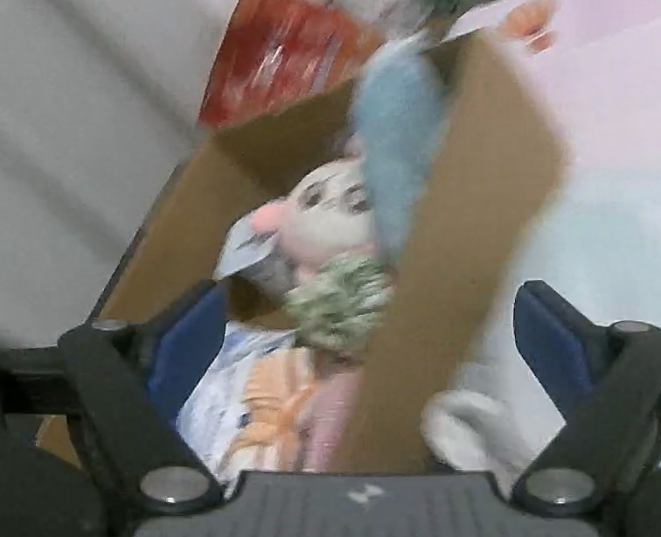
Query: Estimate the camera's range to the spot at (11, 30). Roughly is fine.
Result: 5 feet
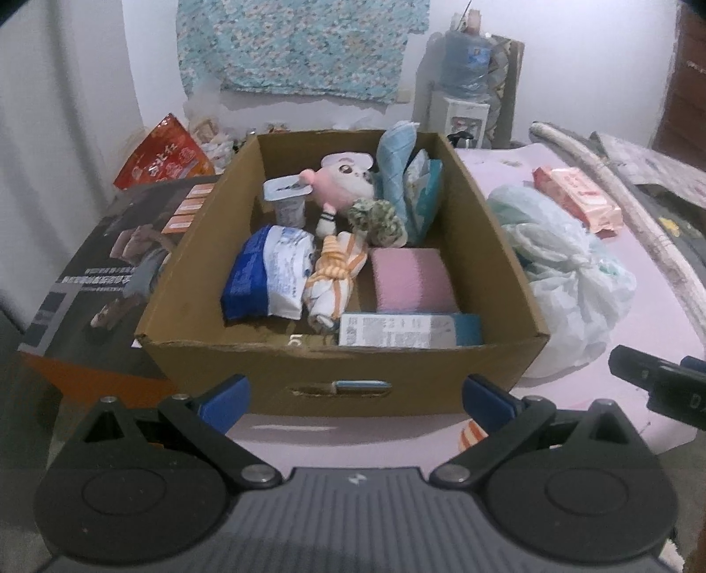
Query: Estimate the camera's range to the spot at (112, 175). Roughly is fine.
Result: 4 feet
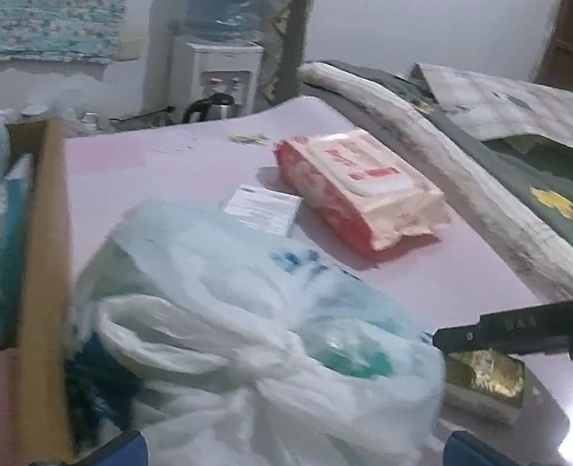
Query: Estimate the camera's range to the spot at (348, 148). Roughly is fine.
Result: 2 feet
